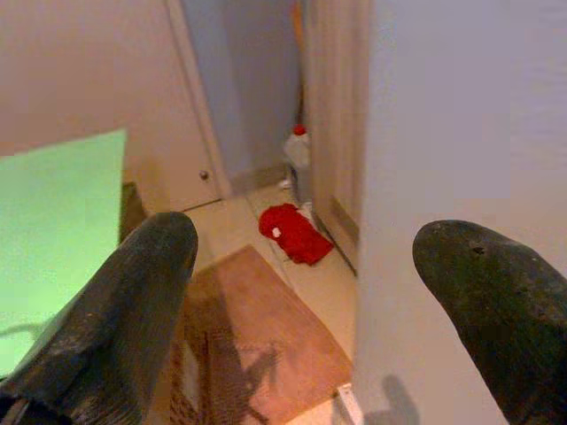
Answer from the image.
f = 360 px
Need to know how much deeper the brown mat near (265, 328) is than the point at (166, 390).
approx. 0.370 metres
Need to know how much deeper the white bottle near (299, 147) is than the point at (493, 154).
approx. 0.871 metres
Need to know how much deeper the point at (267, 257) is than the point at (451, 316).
approx. 0.980 metres
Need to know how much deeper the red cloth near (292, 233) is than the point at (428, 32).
approx. 0.844 metres
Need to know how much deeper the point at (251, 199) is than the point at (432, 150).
approx. 1.008 metres
